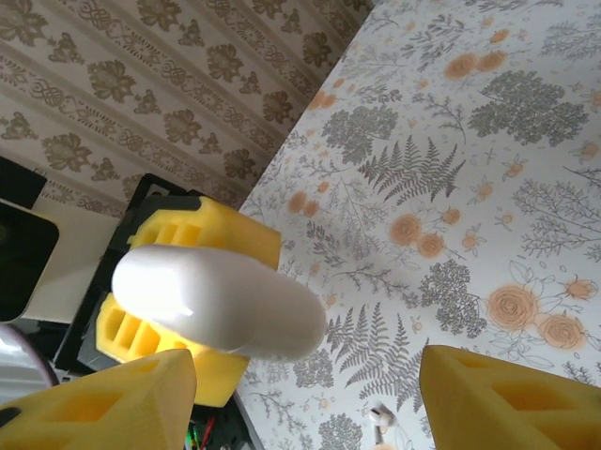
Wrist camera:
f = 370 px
Relative to the camera, is point (444, 33) nearer than the white earbud at (380, 418)? Reply YES or NO. Answer: NO
Relative to the camera, is point (203, 374) nearer than point (61, 44)? Reply YES or NO. Answer: YES
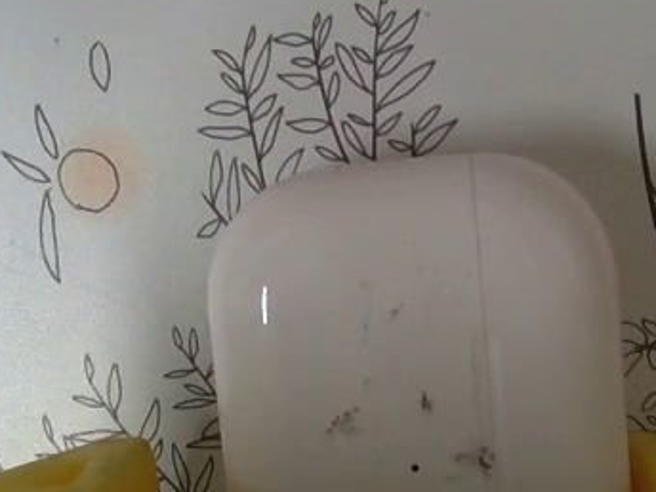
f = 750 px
Relative to the camera, is the white charging case at (418, 397) nearer than point (172, 460)? Reply YES or NO. Answer: YES
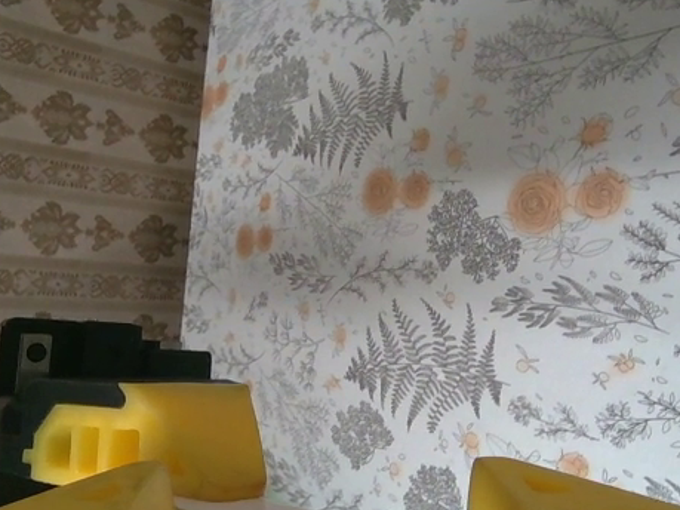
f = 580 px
Relative to the camera, is point (525, 34) nearer than point (325, 377)? Reply YES or NO. Answer: YES
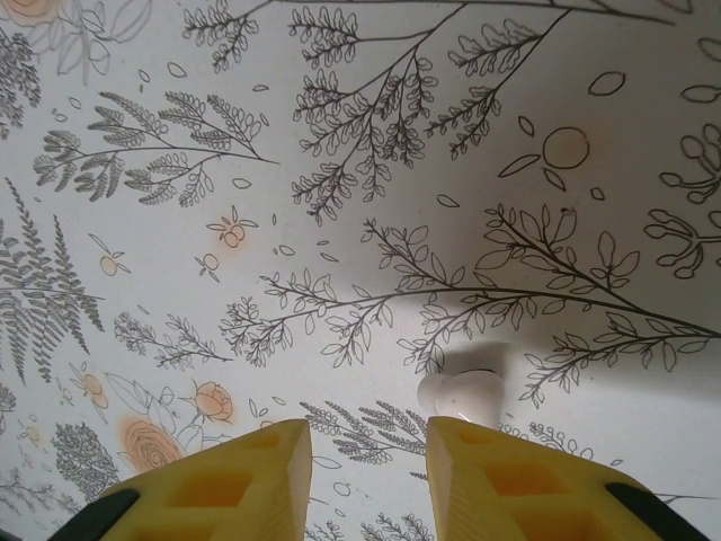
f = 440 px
Relative to the camera, is point (193, 349) nearer than the leaf-printed table at (339, 169)? Reply YES or NO. Answer: NO
